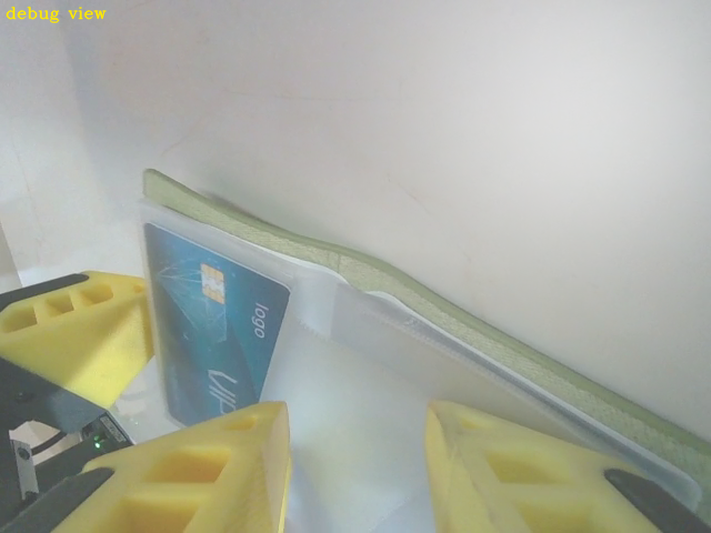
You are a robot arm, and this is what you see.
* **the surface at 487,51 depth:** 73 millimetres
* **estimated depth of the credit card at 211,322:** 130 millimetres
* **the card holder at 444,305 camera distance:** 92 millimetres
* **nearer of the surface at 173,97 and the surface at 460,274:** the surface at 460,274
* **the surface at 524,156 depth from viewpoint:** 73 millimetres
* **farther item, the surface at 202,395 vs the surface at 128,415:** the surface at 128,415
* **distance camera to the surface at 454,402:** 95 millimetres
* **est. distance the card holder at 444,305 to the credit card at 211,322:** 73 millimetres
